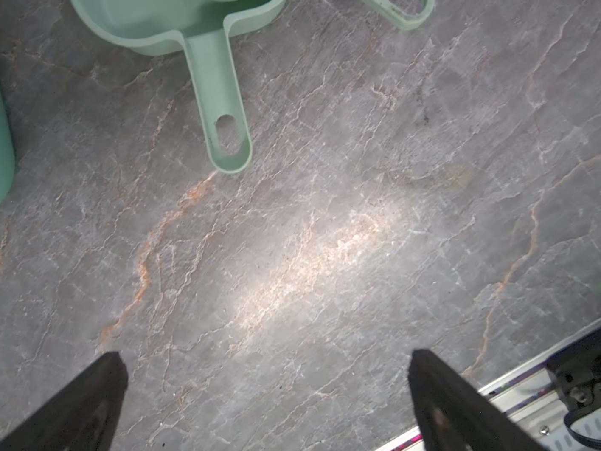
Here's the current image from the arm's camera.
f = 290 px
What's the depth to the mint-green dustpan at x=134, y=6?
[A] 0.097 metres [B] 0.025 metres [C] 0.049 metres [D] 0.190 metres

[D] 0.190 metres

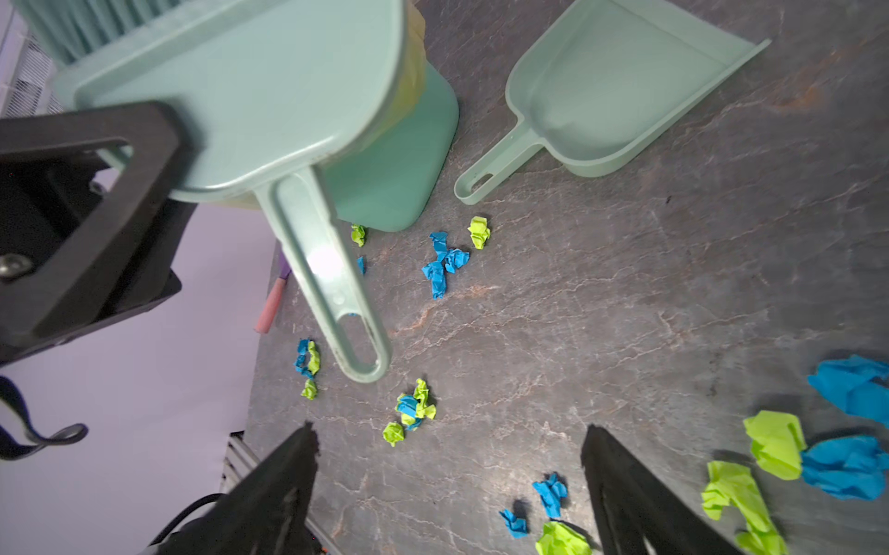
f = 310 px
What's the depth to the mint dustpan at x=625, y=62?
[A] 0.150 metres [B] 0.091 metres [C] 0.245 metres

[C] 0.245 metres

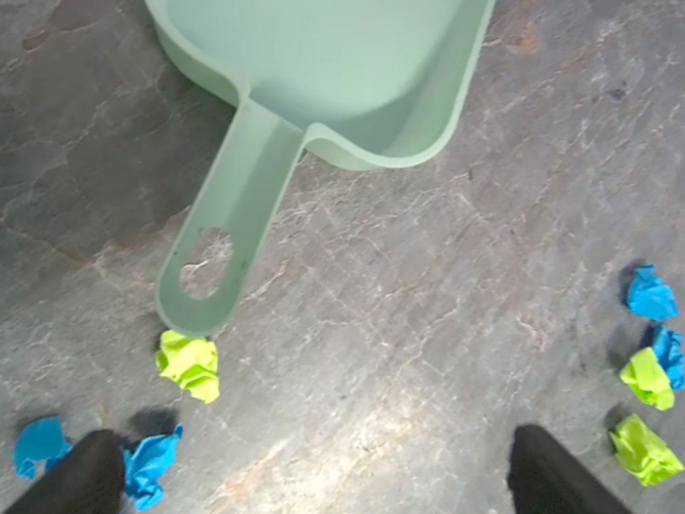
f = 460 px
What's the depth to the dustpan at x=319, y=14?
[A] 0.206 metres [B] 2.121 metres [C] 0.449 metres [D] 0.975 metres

[A] 0.206 metres

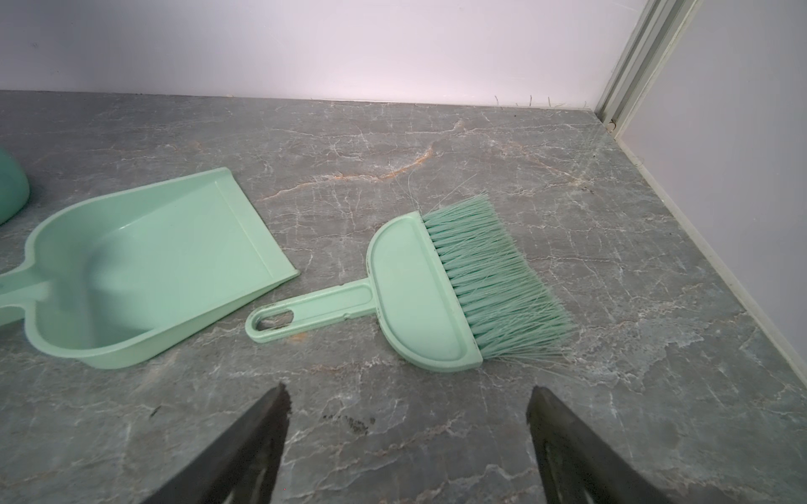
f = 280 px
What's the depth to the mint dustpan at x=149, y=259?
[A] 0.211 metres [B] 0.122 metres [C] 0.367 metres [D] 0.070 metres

[A] 0.211 metres

